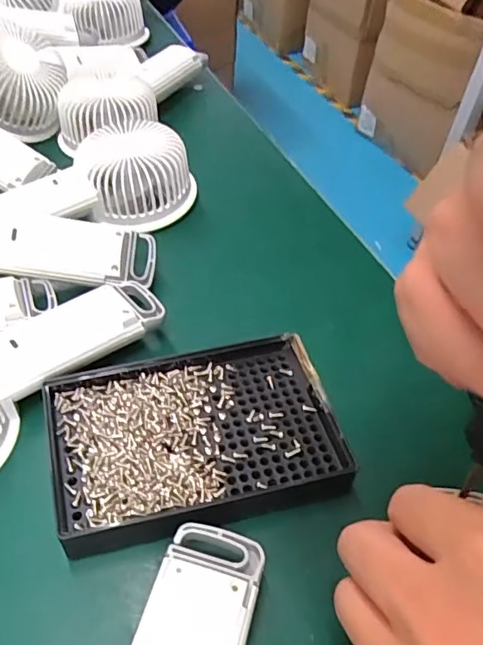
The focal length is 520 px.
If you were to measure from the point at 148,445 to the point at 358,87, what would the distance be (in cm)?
206.6

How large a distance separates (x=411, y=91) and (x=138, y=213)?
5.182ft

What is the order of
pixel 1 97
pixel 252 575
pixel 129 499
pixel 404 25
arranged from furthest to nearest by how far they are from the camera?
pixel 404 25
pixel 1 97
pixel 129 499
pixel 252 575

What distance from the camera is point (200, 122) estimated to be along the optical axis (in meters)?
0.506

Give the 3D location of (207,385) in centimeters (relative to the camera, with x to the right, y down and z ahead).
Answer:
(-1.8, 3.4, 27.2)

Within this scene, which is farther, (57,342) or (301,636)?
(57,342)

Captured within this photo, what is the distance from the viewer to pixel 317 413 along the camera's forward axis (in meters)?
0.263

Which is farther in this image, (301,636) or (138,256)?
(138,256)

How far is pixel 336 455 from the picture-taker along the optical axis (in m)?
0.248

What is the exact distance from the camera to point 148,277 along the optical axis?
33.7 cm

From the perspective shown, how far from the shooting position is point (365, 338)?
1.062 feet

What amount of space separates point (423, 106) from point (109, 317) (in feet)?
5.538

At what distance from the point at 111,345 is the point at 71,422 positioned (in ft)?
0.169

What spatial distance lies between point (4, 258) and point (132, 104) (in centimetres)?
19.5

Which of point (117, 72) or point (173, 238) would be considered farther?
point (117, 72)

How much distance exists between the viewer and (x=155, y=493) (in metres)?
0.217

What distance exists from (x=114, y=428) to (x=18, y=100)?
1.043 ft

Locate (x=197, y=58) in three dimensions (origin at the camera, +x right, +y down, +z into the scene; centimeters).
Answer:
(-4.4, -23.7, 52.7)

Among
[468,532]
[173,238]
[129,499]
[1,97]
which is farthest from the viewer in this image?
[1,97]

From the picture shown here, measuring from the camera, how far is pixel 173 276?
36.0cm

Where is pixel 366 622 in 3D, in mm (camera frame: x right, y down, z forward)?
(41, 98, 160)

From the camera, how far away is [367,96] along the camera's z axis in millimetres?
1728

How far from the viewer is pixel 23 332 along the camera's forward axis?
0.269 metres
